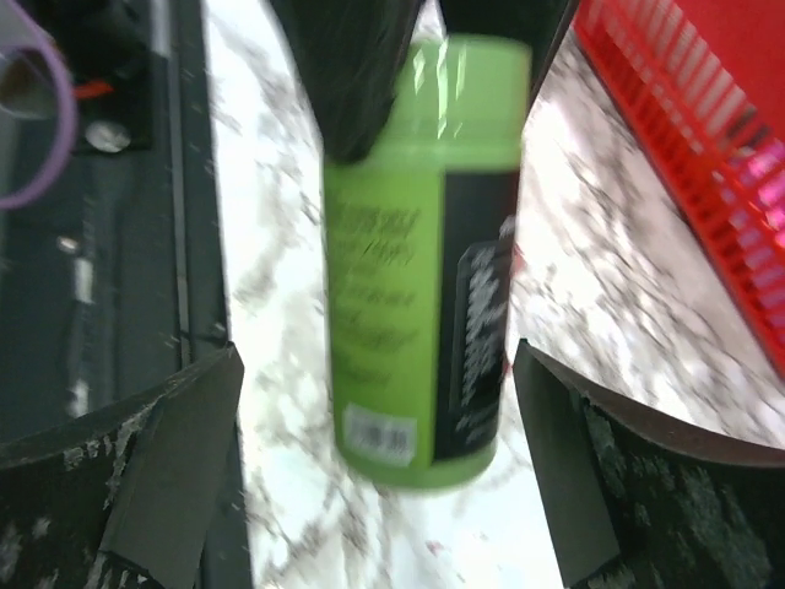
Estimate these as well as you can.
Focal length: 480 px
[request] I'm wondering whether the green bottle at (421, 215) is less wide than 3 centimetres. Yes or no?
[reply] No
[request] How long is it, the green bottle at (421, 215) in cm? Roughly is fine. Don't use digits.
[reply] Ten centimetres
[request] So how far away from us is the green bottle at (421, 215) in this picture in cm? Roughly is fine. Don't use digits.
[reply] Ten centimetres
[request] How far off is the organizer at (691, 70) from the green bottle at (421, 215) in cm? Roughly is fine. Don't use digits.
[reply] Thirty-four centimetres
